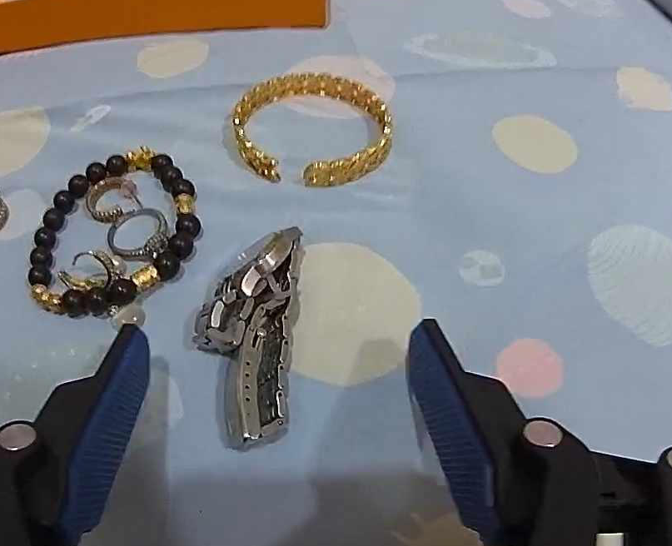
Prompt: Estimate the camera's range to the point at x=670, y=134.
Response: about 0.193 m

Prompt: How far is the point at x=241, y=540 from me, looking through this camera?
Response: about 0.110 m

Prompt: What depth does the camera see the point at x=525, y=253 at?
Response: about 0.157 m

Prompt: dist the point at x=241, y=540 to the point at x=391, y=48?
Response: about 0.207 m

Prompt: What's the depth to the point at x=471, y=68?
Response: about 0.214 m

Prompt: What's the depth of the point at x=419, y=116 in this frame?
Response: about 0.193 m

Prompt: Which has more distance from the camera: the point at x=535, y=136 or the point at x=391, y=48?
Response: the point at x=391, y=48

